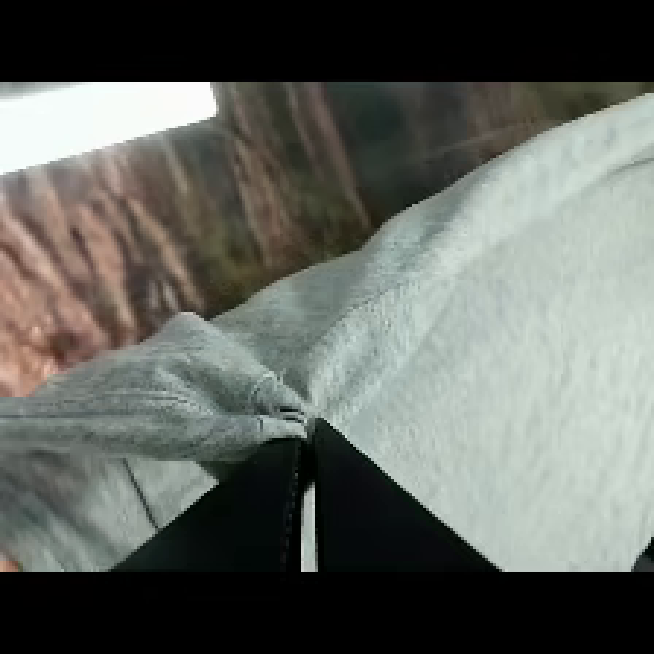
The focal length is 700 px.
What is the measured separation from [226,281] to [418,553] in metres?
0.198

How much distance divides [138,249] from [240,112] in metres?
0.077

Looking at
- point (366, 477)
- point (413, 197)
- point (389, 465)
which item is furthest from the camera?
point (413, 197)

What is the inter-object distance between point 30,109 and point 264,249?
0.354 ft

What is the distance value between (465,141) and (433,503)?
0.214 meters

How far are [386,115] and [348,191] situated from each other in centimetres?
4.8

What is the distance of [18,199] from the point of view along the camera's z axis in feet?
0.803

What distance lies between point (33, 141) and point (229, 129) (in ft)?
0.269

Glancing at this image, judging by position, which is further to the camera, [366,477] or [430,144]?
[430,144]

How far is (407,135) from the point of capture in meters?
0.360

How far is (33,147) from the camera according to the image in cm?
24.7

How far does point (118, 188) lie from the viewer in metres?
0.266

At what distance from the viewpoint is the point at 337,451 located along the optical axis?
0.150 meters

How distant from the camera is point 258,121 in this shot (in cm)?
30.4

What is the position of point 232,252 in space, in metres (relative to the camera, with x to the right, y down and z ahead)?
(-0.031, -0.036, 0.298)

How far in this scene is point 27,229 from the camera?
0.247 metres

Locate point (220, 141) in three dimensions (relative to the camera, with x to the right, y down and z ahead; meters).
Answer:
(-0.035, -0.082, 0.293)

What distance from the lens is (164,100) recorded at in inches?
10.89

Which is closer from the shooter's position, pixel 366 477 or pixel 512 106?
pixel 366 477

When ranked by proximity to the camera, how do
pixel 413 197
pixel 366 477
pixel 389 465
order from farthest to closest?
1. pixel 413 197
2. pixel 389 465
3. pixel 366 477

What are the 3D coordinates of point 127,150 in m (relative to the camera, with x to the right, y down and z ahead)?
(-0.068, -0.072, 0.268)

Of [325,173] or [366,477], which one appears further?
[325,173]

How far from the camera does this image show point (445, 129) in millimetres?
378
